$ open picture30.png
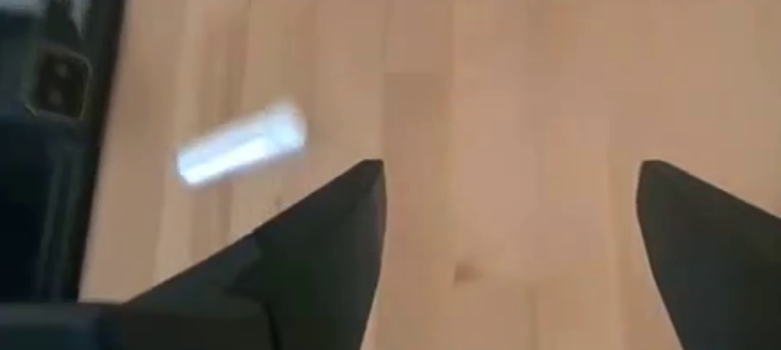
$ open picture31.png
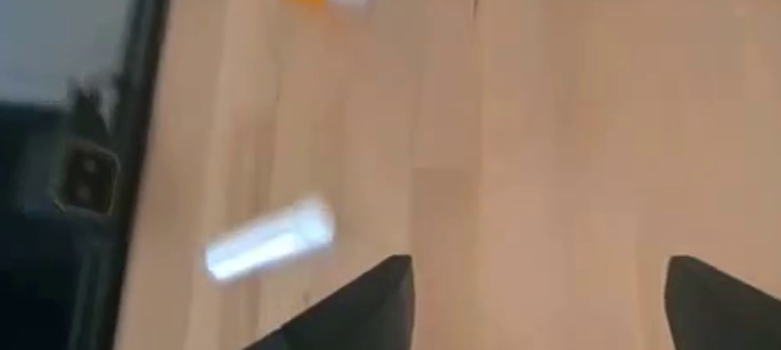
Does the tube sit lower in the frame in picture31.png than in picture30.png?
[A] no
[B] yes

B

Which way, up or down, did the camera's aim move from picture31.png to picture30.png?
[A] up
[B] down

B

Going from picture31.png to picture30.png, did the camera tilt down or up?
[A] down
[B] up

A

